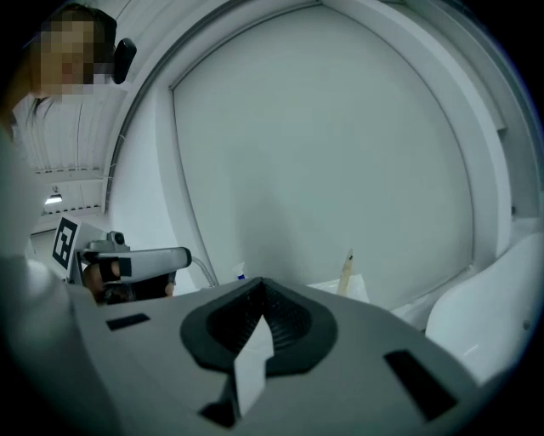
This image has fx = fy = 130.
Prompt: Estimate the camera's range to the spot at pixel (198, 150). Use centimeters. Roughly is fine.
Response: 65 cm.

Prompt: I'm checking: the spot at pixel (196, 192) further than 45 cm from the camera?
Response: Yes.

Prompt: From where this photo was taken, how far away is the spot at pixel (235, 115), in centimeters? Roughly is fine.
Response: 54 cm.

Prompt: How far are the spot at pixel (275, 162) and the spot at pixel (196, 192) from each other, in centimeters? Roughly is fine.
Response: 49 cm.

